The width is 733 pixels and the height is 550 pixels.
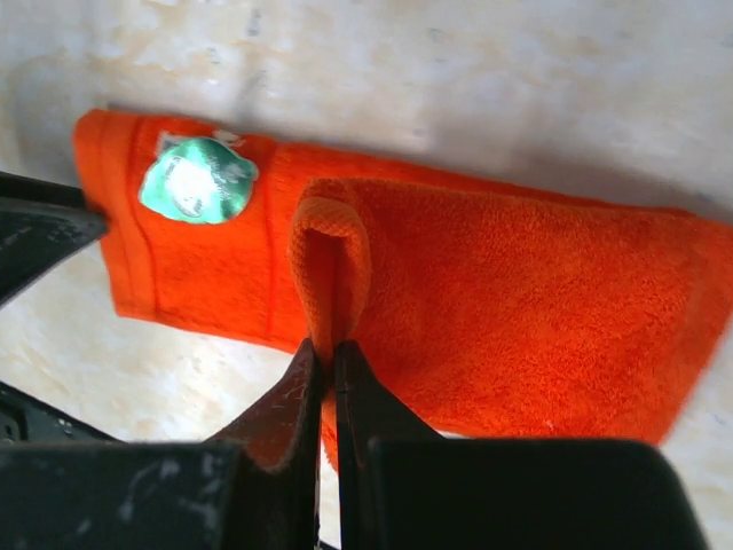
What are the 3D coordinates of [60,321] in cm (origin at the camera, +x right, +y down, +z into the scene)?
(-21.0, 3.2, 32.9)

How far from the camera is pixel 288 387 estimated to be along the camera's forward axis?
0.100 meters

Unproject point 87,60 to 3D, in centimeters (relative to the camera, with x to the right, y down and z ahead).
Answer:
(-13.9, -10.7, 24.0)

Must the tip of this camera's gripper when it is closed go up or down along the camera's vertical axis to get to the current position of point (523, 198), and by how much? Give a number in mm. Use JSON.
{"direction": "up", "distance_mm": 50}

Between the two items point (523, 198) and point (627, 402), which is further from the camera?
point (627, 402)

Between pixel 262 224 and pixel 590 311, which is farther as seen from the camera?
pixel 262 224

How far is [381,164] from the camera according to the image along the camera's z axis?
21.7cm

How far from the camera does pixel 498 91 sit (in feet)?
0.651

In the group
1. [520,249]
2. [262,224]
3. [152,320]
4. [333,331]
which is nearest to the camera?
[333,331]

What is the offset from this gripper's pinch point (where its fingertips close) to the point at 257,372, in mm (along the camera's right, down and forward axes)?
(-57, 38, 151)

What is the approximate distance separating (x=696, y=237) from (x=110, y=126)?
0.845ft

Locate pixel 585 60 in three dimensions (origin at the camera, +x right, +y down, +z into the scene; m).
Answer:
(0.081, -0.080, 0.186)

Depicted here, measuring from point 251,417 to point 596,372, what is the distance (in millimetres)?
175

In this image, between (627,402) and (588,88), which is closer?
(588,88)

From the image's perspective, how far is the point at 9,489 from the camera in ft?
0.099

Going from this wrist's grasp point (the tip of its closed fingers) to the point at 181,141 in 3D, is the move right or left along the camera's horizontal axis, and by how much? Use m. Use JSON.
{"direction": "left", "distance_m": 0.076}

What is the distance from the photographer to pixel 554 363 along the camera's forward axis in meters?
0.212

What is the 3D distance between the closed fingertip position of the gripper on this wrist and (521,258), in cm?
8.3

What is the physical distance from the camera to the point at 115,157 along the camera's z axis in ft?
0.767

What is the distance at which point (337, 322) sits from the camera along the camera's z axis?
0.141m

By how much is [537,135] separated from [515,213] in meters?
0.040

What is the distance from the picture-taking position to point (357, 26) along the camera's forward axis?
0.662 ft

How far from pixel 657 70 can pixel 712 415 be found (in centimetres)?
15.8

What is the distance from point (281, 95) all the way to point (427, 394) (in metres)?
0.147

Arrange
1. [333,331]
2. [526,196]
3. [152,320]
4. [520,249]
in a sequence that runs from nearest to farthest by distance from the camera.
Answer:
[333,331] < [520,249] < [526,196] < [152,320]

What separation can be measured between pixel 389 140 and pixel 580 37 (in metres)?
0.081

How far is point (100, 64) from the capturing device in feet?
0.786
